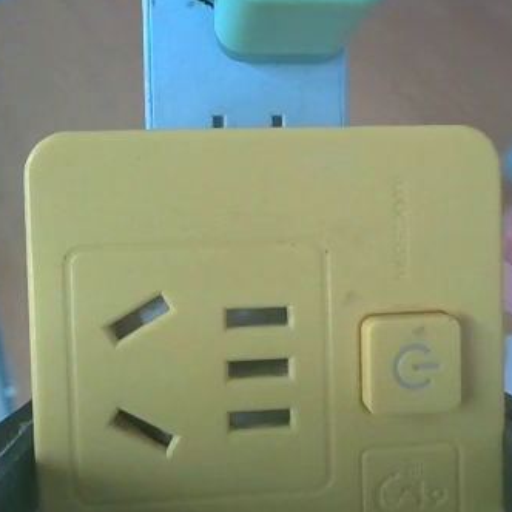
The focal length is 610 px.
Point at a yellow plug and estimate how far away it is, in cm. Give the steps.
Position in the image: (267, 304)
Edge pixels: (32, 362), (502, 354)
Size in pixels = √((502 − 32)² + (362 − 354)²) = 470 px
Physical size ≈ 5.9 cm
Distance from the camera = focal length × physical size / size in pixels = 610 × 5.9 / 470 = 7.7 cm
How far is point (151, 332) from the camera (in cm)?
7.2
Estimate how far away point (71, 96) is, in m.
0.536
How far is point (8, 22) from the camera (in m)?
0.616
